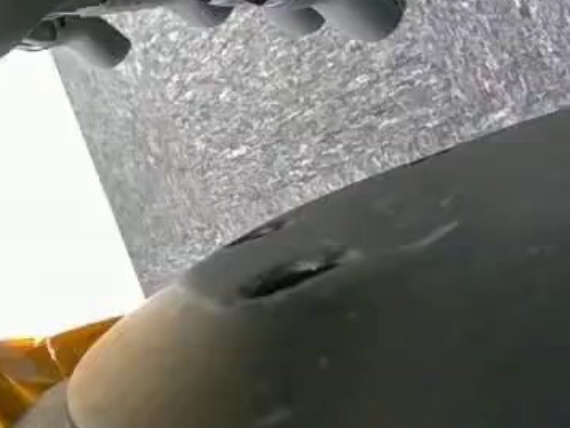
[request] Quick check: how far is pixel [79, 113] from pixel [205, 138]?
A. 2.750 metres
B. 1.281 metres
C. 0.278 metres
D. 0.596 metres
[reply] C
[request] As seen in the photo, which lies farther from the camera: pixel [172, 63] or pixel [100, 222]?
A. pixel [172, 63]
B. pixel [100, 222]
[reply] B
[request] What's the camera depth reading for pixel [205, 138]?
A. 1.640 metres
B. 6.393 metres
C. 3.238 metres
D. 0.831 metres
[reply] D
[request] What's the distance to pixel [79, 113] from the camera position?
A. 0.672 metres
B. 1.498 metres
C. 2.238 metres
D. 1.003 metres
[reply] D
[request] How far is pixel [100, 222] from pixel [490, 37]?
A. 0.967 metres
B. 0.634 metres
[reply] B
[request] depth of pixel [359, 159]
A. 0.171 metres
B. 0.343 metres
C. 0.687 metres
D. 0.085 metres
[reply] C
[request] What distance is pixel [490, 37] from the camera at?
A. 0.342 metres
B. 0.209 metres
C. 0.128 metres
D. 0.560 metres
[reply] D
